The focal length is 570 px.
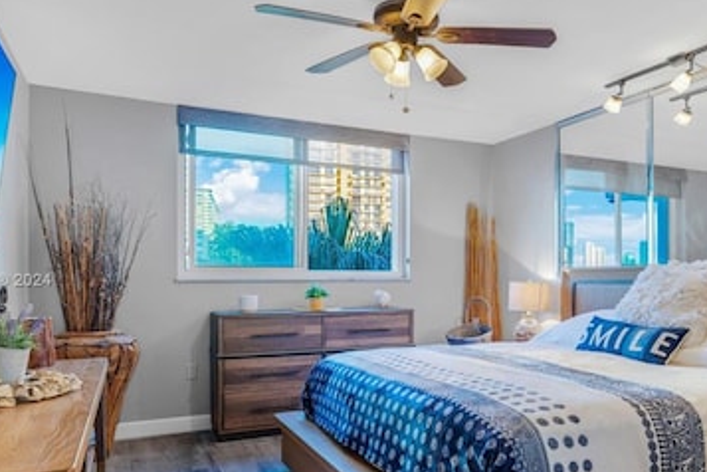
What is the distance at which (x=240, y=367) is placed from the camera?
413 cm

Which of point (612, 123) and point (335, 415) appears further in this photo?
point (612, 123)

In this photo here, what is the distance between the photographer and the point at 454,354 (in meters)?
3.06

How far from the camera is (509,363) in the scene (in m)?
2.69

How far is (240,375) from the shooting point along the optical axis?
412 cm

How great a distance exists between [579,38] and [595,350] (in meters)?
1.71

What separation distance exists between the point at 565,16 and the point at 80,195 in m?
3.37

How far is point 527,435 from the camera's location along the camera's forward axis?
1.61m

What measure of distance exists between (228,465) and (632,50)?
3409 millimetres

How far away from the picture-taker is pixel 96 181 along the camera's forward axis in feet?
14.2

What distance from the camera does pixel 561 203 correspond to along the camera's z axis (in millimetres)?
4551

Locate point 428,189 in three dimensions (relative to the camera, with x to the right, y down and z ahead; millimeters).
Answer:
(726, -423, 5276)

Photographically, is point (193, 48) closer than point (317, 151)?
Yes

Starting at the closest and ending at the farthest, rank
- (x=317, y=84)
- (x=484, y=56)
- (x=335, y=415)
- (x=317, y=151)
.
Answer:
(x=335, y=415)
(x=484, y=56)
(x=317, y=84)
(x=317, y=151)

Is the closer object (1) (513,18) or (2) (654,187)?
(1) (513,18)

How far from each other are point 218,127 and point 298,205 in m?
0.85

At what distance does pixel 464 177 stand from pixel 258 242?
6.69 ft

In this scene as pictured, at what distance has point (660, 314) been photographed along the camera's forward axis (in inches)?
112

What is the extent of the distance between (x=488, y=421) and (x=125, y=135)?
11.9 feet

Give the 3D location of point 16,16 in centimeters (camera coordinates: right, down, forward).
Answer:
(-162, -105, 314)

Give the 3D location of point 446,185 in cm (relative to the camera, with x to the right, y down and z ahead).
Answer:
(91, -47, 535)

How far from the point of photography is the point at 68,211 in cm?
416

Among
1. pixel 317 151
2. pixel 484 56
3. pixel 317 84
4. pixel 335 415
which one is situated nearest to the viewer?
pixel 335 415
